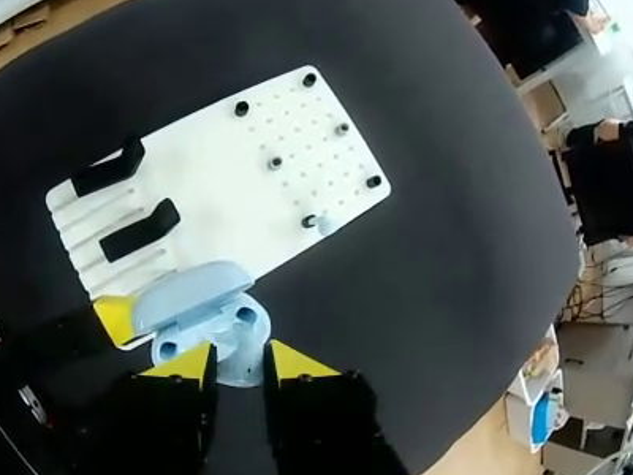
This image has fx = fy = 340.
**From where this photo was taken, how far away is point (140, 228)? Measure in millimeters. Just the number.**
230

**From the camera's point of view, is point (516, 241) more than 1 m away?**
nope

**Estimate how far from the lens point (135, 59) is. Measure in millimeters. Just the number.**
263

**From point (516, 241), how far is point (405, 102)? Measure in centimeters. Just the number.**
24.8

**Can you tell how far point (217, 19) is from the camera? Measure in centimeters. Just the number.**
29.8

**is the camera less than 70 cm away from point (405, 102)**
yep

